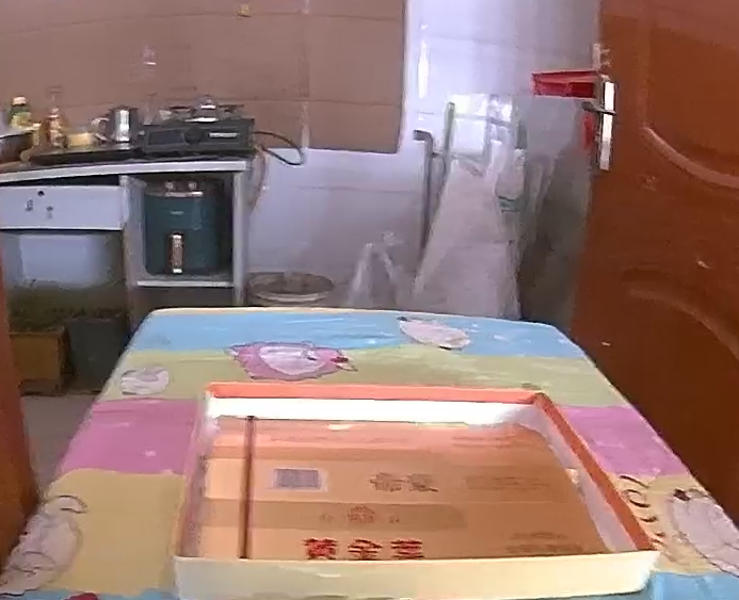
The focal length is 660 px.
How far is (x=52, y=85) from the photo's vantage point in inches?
82.14

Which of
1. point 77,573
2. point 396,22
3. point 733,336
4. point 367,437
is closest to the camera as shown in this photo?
point 77,573

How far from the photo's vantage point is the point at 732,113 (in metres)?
0.811

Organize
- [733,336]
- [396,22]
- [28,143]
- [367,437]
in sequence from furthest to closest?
1. [396,22]
2. [28,143]
3. [733,336]
4. [367,437]

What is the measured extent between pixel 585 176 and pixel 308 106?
0.973 meters

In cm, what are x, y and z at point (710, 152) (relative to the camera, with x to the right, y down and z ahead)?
(51.2, -24.1, 87.0)

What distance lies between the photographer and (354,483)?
1.476ft

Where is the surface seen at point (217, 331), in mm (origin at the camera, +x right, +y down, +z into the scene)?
(-175, 36, 743)

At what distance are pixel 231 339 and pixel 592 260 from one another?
2.655 feet

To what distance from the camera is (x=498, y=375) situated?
692 millimetres

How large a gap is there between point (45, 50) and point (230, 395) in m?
2.082

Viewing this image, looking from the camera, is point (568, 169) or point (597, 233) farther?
point (568, 169)

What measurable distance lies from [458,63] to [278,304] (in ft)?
3.602

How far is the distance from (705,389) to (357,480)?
2.163 feet

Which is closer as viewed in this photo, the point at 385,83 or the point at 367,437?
the point at 367,437

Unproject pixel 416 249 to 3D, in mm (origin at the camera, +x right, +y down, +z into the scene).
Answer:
(169, -181, 2341)

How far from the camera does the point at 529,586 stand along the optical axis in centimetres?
35.6

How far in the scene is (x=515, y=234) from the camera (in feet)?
5.736

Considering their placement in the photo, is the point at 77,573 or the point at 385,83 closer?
the point at 77,573

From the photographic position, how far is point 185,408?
54.9cm

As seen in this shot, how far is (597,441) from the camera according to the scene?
570mm

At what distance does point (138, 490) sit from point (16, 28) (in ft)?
7.351

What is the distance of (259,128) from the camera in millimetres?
2230
